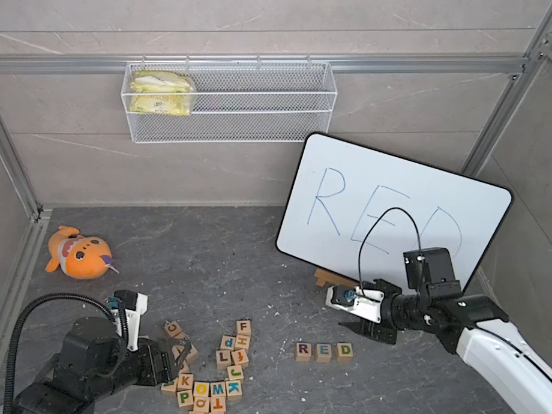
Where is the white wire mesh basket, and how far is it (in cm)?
(158, 111), 88.1 cm
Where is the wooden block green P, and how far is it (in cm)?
(185, 398), 86.2 cm
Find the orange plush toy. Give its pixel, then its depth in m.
(77, 255), 1.014 m
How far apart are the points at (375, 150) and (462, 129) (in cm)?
34.6
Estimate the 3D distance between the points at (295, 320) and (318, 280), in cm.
11.7
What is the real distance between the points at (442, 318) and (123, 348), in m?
0.457
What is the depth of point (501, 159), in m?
1.081
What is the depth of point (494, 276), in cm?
111.4
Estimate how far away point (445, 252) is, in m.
0.644
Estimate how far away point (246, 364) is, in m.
0.918
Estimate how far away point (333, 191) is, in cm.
96.0
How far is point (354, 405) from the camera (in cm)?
88.3
